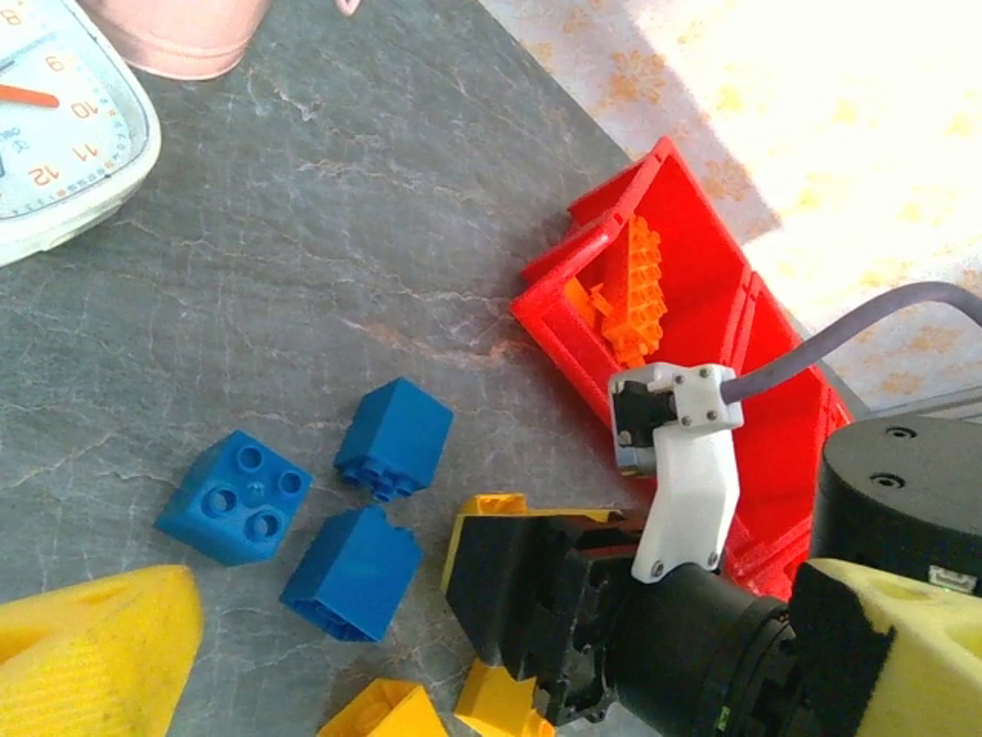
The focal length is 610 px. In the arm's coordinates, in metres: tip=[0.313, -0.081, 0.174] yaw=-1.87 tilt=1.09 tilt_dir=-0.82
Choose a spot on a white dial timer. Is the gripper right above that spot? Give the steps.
White dial timer: at (80, 126)
Spot straight below the gripper: (167, 621)
Gap right in the image ≈ -0.068 m
Gap up in the image ≈ 0.154 m
Image right, in the arm's axes = (cos(yaw), sin(yaw)) = (cos(-1.87), sin(-1.87)) = (-0.295, -0.956)
Image up, in the arm's axes = (-sin(yaw), cos(yaw)) = (0.956, -0.295)
Move = gap right * image right + gap up * image up = -0.068 * (-0.295, -0.956) + 0.154 * (0.956, -0.295) = (0.167, 0.020) m
New position = tip + move = (0.313, -0.081) + (0.167, 0.020) = (0.480, -0.061) m
Length of the move = sqrt(0.167^2 + 0.020^2) = 0.168 m
Lined up (within 0.02 m)? 0.168 >= 0.02, so no
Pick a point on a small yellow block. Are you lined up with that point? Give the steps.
Small yellow block: at (390, 707)
Spot straight below the gripper: (167, 621)
Gap right in the image ≈ 0.075 m
Gap up in the image ≈ -0.028 m
Image right, in the arm's axes = (cos(yaw), sin(yaw)) = (cos(-1.87), sin(-1.87)) = (-0.295, -0.956)
Image up, in the arm's axes = (-sin(yaw), cos(yaw)) = (0.956, -0.295)
Move = gap right * image right + gap up * image up = 0.075 * (-0.295, -0.956) + (-0.028) * (0.956, -0.295) = (-0.049, -0.063) m
New position = tip + move = (0.313, -0.081) + (-0.049, -0.063) = (0.264, -0.144) m
Length of the move = sqrt((-0.049)^2 + (-0.063)^2) = 0.080 m
Lined up (within 0.02 m)? 0.080 >= 0.02, so no
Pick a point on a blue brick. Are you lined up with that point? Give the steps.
Blue brick: at (233, 507)
Spot straight below the gripper: (167, 621)
Gap right in the image ≈ 0.002 m
Gap up in the image ≈ 0.032 m
Image right, in the arm's axes = (cos(yaw), sin(yaw)) = (cos(-1.87), sin(-1.87)) = (-0.295, -0.956)
Image up, in the arm's axes = (-sin(yaw), cos(yaw)) = (0.956, -0.295)
Move = gap right * image right + gap up * image up = 0.002 * (-0.295, -0.956) + 0.032 * (0.956, -0.295) = (0.030, -0.011) m
New position = tip + move = (0.313, -0.081) + (0.030, -0.011) = (0.343, -0.092) m
Length of the move = sqrt(0.030^2 + (-0.011)^2) = 0.032 m
Lined up (within 0.02 m)? 0.032 >= 0.02, so no
